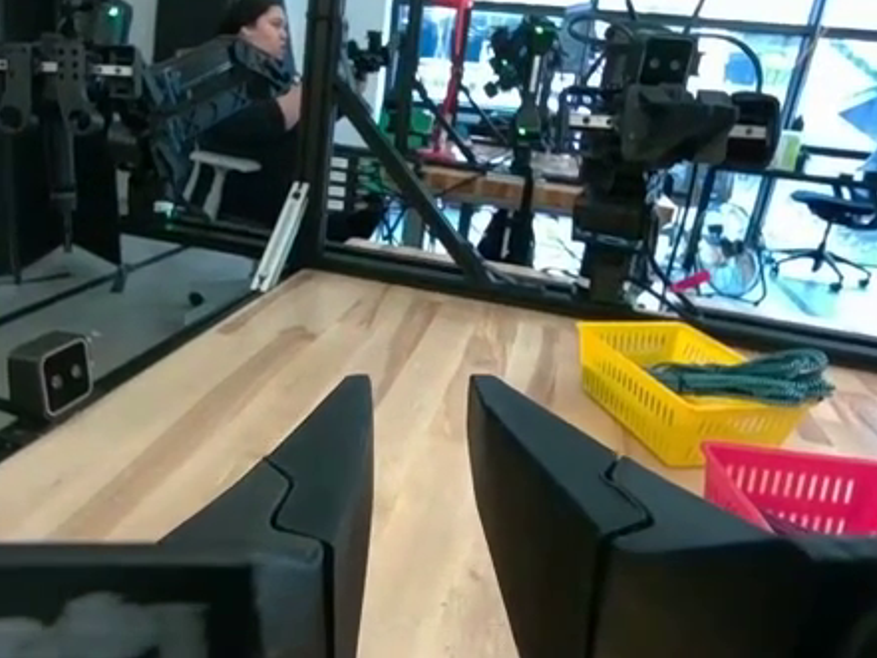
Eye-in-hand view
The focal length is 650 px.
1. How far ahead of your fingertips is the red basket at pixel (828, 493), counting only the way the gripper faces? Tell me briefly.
217 millimetres or so.
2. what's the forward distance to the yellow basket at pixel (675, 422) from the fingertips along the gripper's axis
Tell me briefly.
Close to 287 millimetres.
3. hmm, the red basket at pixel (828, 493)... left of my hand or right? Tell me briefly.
From what I can see, right.
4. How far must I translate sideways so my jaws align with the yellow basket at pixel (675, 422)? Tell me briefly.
It's 195 millimetres right.
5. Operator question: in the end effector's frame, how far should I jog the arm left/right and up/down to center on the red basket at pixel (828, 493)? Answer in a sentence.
It's 257 millimetres right and 183 millimetres down in the gripper's frame.
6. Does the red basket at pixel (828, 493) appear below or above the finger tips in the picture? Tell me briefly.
The red basket at pixel (828, 493) appears below the finger tips in the picture.
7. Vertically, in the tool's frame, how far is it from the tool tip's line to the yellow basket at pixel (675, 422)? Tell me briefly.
Moving 177 millimetres down aligns it.
